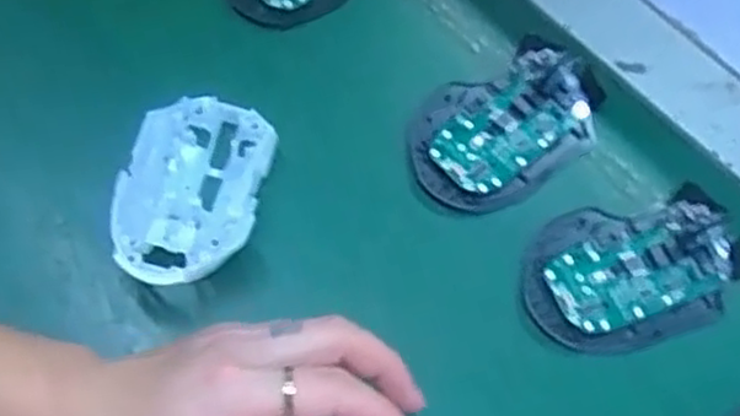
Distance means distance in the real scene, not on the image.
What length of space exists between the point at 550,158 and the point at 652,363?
0.394ft

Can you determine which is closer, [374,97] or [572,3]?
[374,97]

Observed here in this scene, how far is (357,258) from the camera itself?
17.26 inches

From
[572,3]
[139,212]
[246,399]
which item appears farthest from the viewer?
[572,3]

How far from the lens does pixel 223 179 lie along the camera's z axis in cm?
44.6

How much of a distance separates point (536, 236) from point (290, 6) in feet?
0.623

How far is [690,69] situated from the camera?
50.9 centimetres

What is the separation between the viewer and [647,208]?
1.527 feet

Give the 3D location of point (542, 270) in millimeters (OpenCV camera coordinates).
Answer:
(87, 32, 440)

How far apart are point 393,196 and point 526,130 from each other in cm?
8.2

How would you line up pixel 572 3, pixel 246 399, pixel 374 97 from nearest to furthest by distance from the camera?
pixel 246 399, pixel 374 97, pixel 572 3

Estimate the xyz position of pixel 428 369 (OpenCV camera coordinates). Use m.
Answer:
(0.028, 0.080, 0.415)

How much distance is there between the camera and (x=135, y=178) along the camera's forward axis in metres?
0.418

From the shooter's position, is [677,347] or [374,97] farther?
[374,97]

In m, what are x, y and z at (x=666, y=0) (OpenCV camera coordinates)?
(0.174, -0.122, 0.529)

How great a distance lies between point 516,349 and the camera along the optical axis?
0.425m

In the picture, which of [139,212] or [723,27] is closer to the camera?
[139,212]

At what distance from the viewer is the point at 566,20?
1.717 ft

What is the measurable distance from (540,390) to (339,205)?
138 millimetres

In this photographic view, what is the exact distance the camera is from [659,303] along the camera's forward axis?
443 mm

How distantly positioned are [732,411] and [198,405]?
0.264 meters

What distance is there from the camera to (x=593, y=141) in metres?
0.481

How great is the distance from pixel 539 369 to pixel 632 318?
0.056 metres
